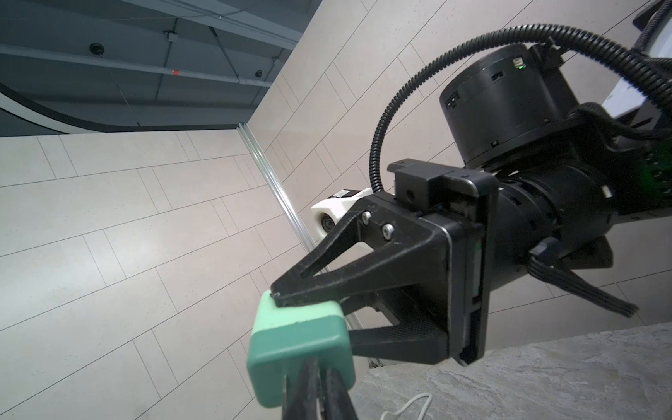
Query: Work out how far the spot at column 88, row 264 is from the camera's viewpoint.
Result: 519 mm
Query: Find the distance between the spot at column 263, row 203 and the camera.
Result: 896 mm
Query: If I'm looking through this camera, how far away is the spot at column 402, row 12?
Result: 621 mm
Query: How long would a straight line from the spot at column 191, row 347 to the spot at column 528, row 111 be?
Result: 699 mm
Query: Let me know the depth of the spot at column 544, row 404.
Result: 435 mm
